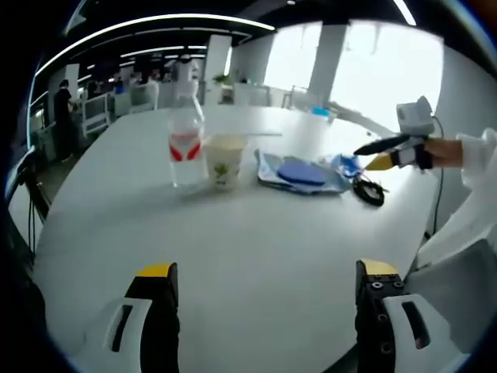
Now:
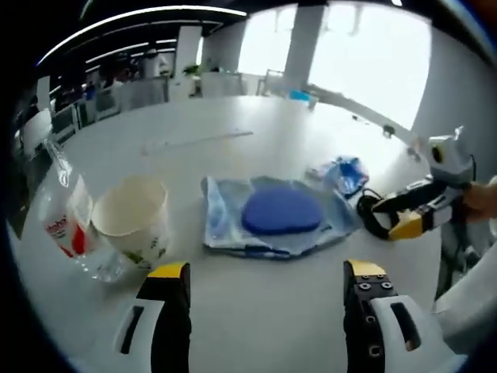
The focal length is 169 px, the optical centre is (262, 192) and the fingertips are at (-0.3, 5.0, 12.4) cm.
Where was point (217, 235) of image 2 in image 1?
[265, 175]
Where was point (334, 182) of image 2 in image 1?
[336, 166]
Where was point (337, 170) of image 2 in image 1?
[339, 159]
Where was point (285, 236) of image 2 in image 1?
[303, 184]
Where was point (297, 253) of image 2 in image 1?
[309, 192]
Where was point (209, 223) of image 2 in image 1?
[261, 169]
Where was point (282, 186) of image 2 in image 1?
[302, 163]
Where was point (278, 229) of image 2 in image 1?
[299, 180]
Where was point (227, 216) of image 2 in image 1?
[269, 169]
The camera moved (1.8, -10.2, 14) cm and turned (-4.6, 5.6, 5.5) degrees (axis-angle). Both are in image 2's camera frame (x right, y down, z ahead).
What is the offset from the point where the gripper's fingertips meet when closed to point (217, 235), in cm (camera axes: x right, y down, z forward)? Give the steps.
In image 1: (265, 175)
Lens distortion: small
Without the rotation = (265, 175) rotated by (4.6, -5.6, -5.5) degrees = (246, 162)
Parallax in y = 162 - 235 = -73 px
Pixels from centre = 162 - 192 = -30 px
Depth = (focal length * move down - pixels from centre * move ahead) / parallax = (169 * (-10.2) - (-30) * 14) / (-73) = (-1723.8 - (-420)) / (-73) = -1303.8 / (-73) = 17.9 cm
Right of the camera ~ -4.9 cm
Down from the camera ~ 4.7 cm
From the fingertips = (right, down, depth) - fingertips = (-4.9, 4.7, 17.9) - (-0.3, 5.0, 12.4) = (-4.6, -0.3, 5.5) cm
If I closed now, would that point be between the fingertips? no
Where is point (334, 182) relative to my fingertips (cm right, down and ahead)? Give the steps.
In image 1: (336, 166)
Lens distortion: too large to triangulate
Depth ~ 27.6 cm
Right of the camera ~ 12.7 cm
Down from the camera ~ -1.6 cm
From the fingertips = (right, down, depth) - fingertips = (12.7, -1.6, 27.6) - (-0.3, 5.0, 12.4) = (13.0, -6.6, 15.2) cm
If I closed now, would that point be between the fingertips? no
